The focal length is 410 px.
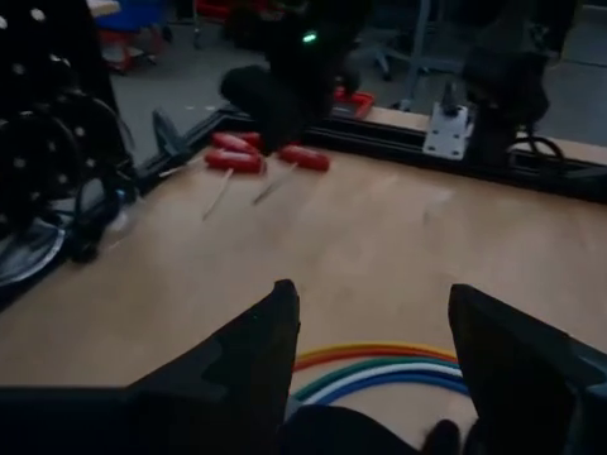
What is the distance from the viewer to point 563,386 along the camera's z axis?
57 millimetres

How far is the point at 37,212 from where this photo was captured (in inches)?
14.31

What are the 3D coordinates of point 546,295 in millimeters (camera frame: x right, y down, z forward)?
(221, 61, 353)

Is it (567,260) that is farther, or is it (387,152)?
(387,152)

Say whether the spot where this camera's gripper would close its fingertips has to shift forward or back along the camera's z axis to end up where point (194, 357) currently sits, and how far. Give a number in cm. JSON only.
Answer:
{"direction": "back", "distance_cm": 4.0}

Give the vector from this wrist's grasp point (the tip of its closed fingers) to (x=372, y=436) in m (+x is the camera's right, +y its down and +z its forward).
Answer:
(0.019, 0.092, 0.106)

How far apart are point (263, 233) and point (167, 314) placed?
125 mm

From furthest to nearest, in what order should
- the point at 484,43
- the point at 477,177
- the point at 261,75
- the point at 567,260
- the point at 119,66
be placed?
the point at 119,66 → the point at 477,177 → the point at 484,43 → the point at 567,260 → the point at 261,75

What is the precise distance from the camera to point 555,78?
10.459 ft

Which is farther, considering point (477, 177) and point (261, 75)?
point (477, 177)

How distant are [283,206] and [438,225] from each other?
0.169 meters

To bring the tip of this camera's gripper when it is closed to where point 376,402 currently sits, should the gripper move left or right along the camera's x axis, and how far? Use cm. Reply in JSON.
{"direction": "right", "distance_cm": 3.1}

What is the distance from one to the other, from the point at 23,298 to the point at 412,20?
10.740 ft

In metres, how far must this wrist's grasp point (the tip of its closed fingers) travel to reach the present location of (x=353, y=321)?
0.229

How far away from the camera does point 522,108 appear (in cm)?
44.2

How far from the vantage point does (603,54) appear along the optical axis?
140.19 inches

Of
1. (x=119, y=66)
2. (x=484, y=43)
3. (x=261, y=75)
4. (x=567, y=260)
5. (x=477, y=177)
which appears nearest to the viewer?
(x=261, y=75)

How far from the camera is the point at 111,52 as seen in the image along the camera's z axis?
296.6cm

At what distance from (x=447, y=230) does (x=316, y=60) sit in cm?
21.7

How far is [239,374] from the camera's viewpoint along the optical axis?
2.48 inches

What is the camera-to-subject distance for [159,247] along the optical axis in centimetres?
39.8

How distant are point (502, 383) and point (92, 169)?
41.9cm

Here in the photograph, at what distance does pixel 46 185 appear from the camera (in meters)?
0.366

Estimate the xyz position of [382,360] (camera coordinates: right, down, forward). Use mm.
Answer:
(58, 97, 292)

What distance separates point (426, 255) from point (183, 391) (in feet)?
1.193

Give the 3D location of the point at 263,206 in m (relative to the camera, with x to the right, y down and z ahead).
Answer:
(-0.043, -0.023, 0.454)

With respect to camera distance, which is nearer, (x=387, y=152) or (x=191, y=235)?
(x=191, y=235)
